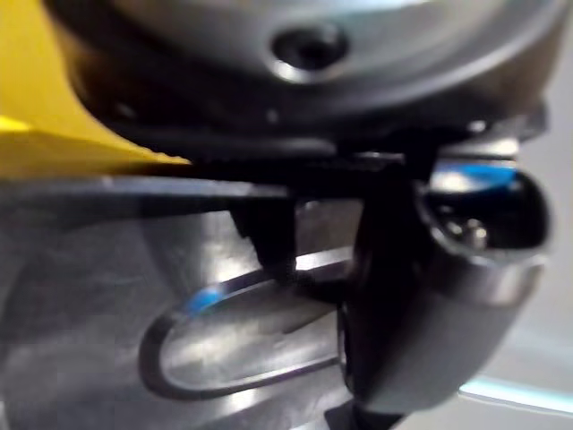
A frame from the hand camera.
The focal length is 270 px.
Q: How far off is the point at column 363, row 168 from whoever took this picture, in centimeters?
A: 6.4 centimetres or so.
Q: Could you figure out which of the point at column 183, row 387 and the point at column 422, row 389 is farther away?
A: The point at column 183, row 387, by depth.
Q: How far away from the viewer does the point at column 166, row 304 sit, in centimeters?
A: Maybe 7.3 centimetres.
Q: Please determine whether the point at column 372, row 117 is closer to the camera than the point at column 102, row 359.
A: yes
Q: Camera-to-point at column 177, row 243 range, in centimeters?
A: 6.5 centimetres, roughly.
